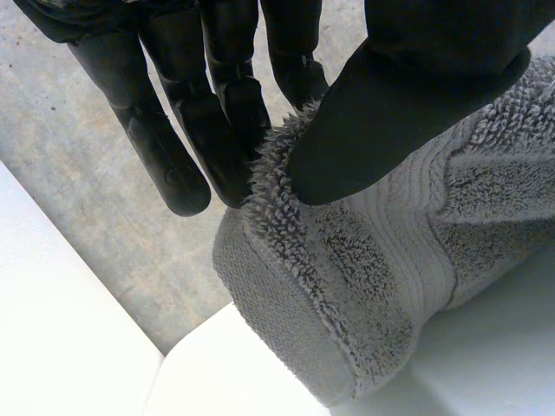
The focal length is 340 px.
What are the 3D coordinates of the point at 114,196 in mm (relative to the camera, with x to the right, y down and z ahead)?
(-295, -26, 612)

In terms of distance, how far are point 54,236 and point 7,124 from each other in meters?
0.209

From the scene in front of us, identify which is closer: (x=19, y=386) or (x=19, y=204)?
(x=19, y=386)

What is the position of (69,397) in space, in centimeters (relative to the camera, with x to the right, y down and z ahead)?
(-24.3, 21.7, 39.2)

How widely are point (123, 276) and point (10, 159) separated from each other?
0.278 m

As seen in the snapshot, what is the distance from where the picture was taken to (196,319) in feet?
2.127

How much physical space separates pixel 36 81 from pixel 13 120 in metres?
0.077

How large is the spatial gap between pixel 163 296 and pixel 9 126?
39.9 centimetres

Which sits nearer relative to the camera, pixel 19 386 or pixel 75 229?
pixel 19 386

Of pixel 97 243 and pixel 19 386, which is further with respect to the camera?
pixel 97 243

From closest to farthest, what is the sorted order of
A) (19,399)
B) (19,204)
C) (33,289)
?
(19,399)
(33,289)
(19,204)

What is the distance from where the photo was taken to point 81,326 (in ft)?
1.594

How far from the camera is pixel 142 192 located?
61.8 centimetres

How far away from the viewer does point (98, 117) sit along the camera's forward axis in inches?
23.53

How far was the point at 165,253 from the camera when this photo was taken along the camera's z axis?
2.074 ft

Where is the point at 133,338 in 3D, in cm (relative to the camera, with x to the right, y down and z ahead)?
(-25.0, 22.0, 58.2)

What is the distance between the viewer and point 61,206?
0.601 metres

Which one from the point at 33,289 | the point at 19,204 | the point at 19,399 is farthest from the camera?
the point at 19,204

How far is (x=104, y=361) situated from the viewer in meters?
0.478

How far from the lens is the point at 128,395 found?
0.476 meters

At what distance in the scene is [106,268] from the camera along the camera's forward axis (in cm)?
62.0

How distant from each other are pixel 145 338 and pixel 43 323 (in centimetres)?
21.3

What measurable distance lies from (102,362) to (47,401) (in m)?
0.109
